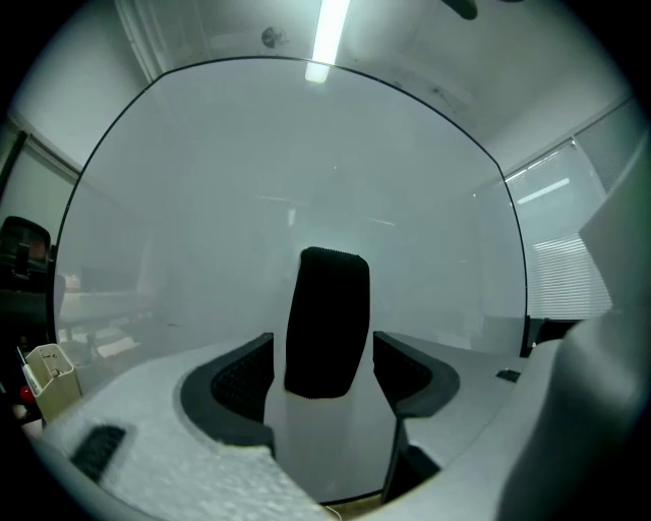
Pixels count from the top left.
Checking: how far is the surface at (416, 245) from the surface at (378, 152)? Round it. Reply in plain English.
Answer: The 3D distance between the surface at (416, 245) and the surface at (378, 152) comes to 0.12 m.
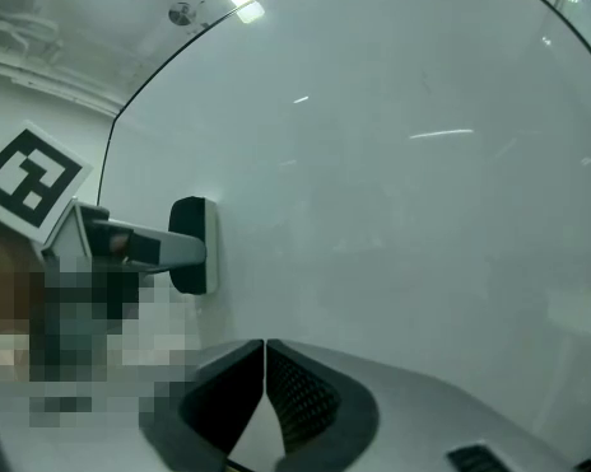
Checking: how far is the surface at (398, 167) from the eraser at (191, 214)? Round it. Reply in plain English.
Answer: The 3D distance between the surface at (398, 167) and the eraser at (191, 214) comes to 0.20 m.
